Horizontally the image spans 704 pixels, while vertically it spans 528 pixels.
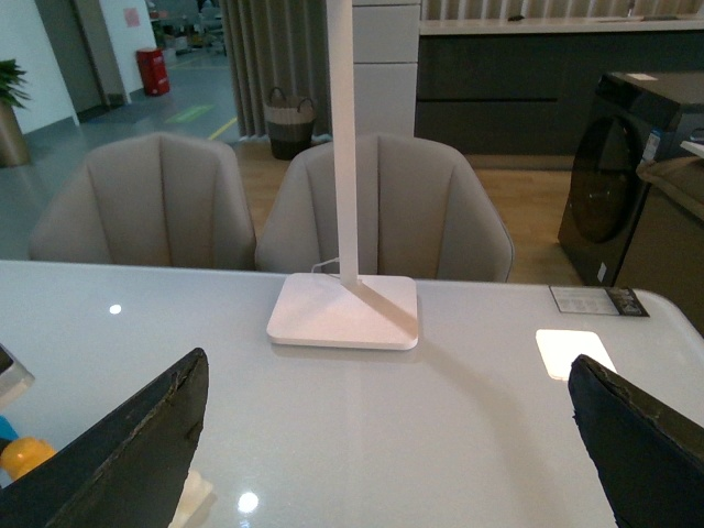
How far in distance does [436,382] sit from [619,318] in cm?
33.6

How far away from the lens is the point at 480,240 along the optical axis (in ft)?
2.795

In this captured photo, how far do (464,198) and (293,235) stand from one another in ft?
1.148

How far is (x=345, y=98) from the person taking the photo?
0.559m

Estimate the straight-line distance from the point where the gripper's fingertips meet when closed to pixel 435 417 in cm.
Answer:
47.3

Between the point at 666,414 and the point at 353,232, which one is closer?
the point at 666,414

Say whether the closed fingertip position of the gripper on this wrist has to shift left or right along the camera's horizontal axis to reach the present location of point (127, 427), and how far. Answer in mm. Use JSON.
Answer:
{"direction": "left", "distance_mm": 45}

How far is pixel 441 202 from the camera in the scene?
0.895m

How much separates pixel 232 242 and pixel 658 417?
91.1cm

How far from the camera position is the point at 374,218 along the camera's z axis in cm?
95.1

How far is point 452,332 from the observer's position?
2.190 feet

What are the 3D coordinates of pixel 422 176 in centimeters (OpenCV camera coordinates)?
(14.4, -19.0, 89.6)

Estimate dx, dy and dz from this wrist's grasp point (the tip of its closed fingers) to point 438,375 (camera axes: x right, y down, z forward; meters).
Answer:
(0.109, 0.122, 0.494)

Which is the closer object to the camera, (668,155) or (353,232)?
(353,232)

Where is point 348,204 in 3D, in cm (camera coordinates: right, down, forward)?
(-0.6, -9.5, 64.1)

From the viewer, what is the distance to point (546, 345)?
640 mm

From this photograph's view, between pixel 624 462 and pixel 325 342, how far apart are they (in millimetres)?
561

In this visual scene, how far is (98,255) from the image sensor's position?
0.954 meters

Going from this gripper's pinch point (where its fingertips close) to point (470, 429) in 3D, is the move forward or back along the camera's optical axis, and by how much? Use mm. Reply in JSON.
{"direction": "forward", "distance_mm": 421}

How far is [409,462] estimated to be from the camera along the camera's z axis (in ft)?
1.599

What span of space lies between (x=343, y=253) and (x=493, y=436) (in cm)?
33.8

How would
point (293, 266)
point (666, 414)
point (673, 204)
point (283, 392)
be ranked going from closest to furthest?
point (666, 414), point (283, 392), point (293, 266), point (673, 204)

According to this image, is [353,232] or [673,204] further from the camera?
[673,204]

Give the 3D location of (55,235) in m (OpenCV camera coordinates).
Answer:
(-0.606, -0.068, 0.886)

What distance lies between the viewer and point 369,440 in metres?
0.511

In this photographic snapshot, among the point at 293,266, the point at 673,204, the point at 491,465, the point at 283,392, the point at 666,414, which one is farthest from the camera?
the point at 673,204

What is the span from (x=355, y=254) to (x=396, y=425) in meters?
0.275
